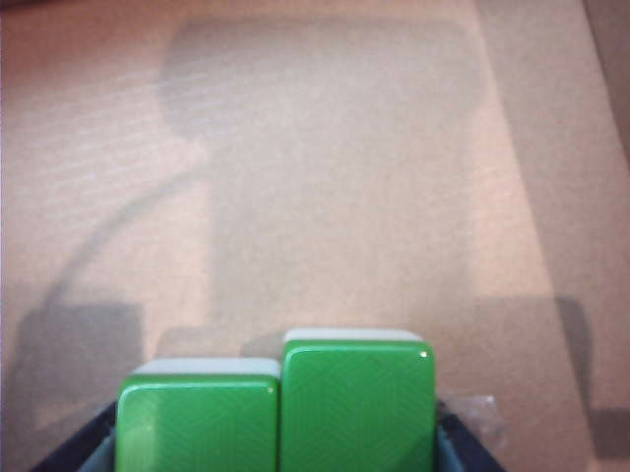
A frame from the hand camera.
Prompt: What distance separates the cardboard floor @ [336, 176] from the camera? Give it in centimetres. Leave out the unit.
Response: 11.6

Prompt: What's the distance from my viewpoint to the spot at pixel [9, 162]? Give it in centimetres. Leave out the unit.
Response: 11.1

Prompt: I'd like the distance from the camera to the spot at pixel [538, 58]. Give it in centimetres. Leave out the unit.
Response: 12.0

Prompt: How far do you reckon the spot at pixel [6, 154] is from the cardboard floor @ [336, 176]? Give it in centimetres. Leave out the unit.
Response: 8.2

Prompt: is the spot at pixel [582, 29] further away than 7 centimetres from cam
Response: Yep.

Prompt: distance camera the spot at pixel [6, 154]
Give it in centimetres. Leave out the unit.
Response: 11.1

